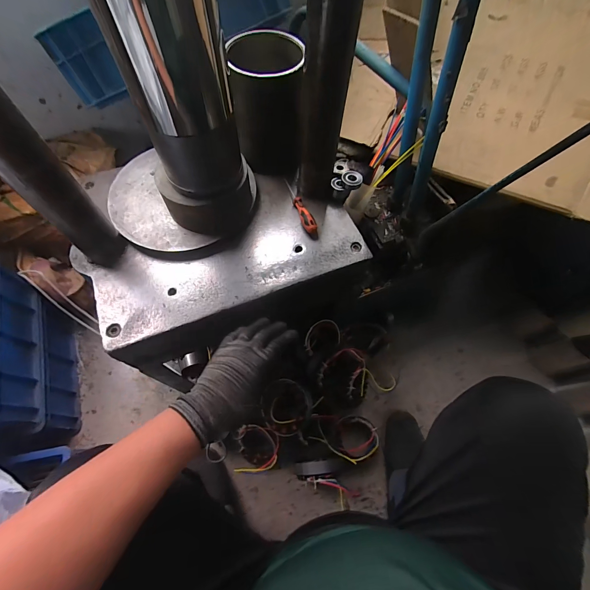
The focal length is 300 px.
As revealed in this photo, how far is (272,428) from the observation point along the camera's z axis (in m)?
0.675

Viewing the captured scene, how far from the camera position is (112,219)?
0.530 metres

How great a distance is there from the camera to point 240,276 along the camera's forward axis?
0.510 meters

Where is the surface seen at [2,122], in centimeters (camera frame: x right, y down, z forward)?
(-30.0, -17.7, 30.8)

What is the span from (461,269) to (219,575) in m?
1.091

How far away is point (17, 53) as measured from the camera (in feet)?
2.321

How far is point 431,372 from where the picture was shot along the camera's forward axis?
0.900 metres

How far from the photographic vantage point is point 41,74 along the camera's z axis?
758mm

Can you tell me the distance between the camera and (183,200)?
466 mm

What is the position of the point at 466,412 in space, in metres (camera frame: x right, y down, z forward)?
(0.260, 0.178, 0.455)

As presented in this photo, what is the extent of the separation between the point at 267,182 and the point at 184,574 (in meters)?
0.616

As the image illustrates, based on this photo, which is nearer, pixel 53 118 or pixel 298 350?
pixel 298 350

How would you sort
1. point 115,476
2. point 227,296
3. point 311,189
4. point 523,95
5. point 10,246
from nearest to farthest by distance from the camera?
point 115,476 < point 227,296 < point 311,189 < point 523,95 < point 10,246

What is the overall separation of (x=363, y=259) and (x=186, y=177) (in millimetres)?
315

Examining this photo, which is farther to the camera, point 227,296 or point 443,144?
point 443,144

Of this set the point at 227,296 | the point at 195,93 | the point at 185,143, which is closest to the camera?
the point at 195,93

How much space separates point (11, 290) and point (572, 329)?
144.5 centimetres

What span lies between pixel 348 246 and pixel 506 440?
375mm

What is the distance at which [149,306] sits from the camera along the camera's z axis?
19.03 inches

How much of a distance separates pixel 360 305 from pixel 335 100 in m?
0.615

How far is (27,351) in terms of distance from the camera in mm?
732

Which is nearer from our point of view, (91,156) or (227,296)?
(227,296)

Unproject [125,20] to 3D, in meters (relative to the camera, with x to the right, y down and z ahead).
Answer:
(-0.160, -0.258, 0.283)
